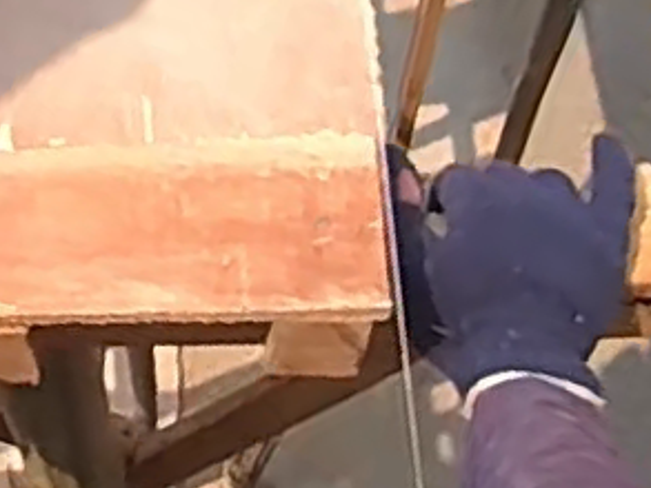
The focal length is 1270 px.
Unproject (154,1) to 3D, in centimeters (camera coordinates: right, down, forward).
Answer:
(-8.3, -11.8, 62.0)

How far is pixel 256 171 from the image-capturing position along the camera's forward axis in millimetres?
570

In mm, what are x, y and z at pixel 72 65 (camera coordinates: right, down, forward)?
(-120, -85, 600)

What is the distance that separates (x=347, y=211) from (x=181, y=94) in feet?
0.327

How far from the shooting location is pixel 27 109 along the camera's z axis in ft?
1.919

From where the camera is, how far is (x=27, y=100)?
58.6cm

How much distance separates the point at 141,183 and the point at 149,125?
0.037 m

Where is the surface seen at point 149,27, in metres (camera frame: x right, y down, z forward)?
(-0.085, -0.104, 0.613)

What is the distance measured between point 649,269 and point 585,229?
0.047 meters

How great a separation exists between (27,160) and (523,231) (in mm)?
233

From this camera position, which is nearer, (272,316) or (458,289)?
(272,316)

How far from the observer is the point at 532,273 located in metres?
0.608

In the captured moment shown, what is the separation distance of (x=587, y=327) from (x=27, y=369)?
0.890 ft

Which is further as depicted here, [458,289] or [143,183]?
[458,289]

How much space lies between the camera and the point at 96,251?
0.549 meters

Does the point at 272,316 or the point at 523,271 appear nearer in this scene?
the point at 272,316

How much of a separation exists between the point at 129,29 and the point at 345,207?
0.141 m

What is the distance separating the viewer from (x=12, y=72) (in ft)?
1.947

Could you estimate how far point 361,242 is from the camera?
561 millimetres

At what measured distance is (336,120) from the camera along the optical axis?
0.595 meters

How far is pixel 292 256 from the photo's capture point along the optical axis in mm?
554
